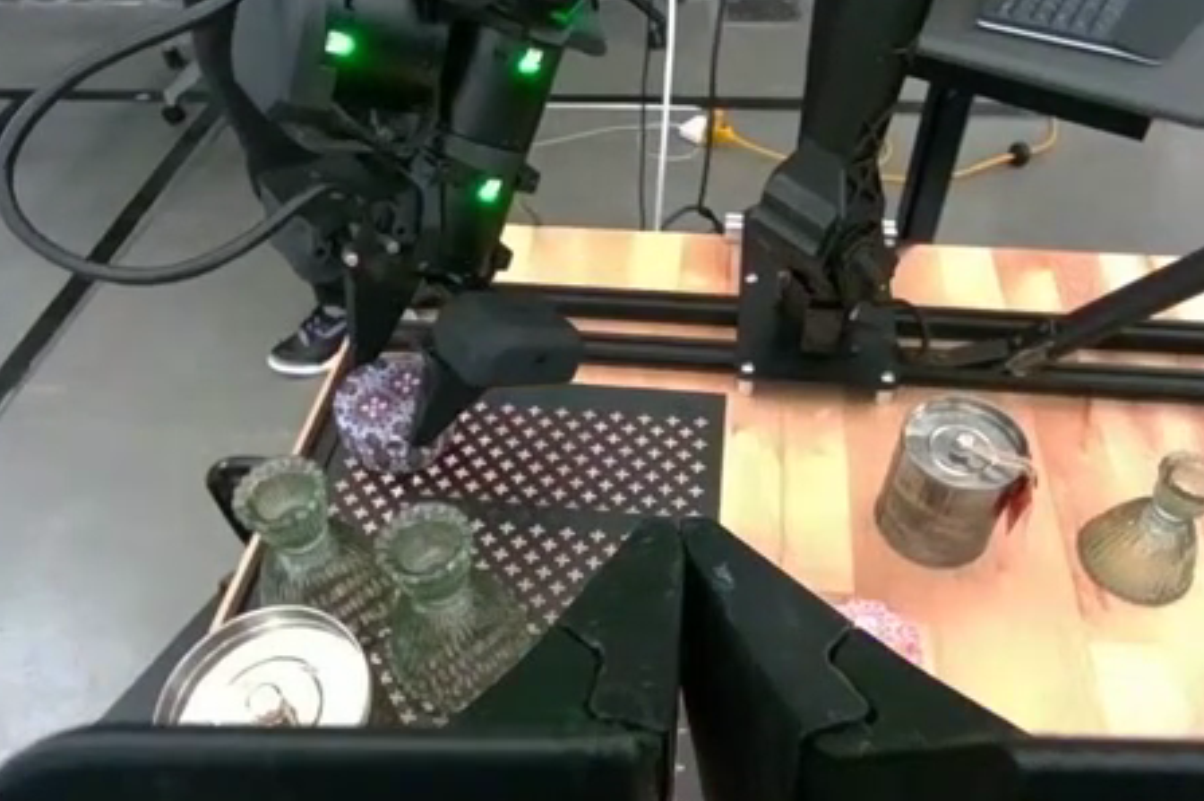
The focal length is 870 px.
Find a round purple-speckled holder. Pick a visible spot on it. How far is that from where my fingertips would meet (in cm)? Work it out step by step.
Where the fingertips would meet: pixel (671, 556), depth ~ 11.0 cm
Round purple-speckled holder: pixel (382, 385), depth ~ 46.3 cm
Forward = object depth - fingertip depth = 46.3 - 11.0 = 35.3 cm
Right of the fingertips ~ -12.1 cm
Down from the fingertips ~ -2.9 cm
Distance = sqrt(forward**2 + right**2 + down**2) = sqrt(35.3**2 + (-12.1)**2 + (-2.9)**2) = 37.4 cm
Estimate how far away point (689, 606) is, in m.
0.086
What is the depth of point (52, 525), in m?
1.636
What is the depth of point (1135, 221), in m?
2.080
